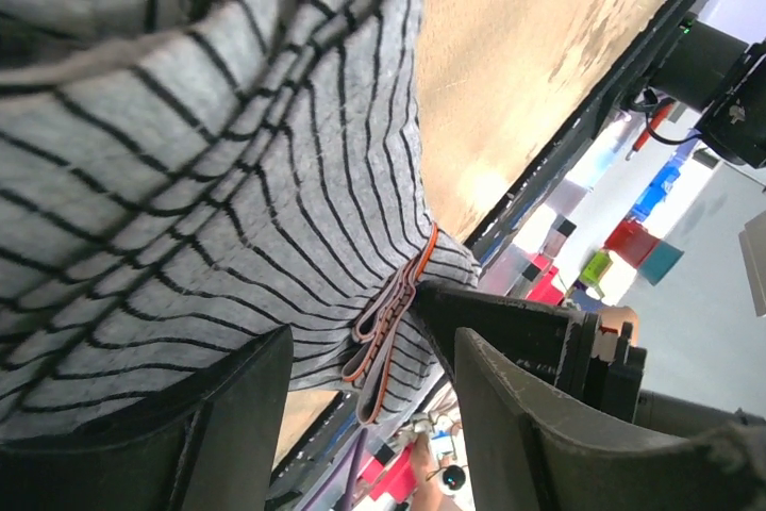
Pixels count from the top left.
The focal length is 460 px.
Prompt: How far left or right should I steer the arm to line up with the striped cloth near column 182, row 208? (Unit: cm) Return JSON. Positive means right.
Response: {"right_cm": -2.6}

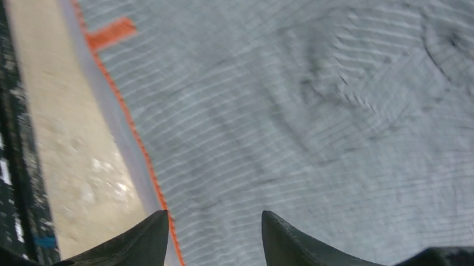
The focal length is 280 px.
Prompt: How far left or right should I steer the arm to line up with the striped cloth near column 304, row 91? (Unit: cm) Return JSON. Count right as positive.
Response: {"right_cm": 6.2}

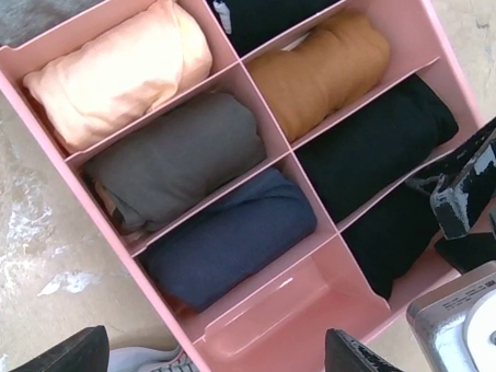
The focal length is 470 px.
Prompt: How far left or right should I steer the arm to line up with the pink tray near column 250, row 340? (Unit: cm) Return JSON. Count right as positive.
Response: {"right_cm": 1.6}

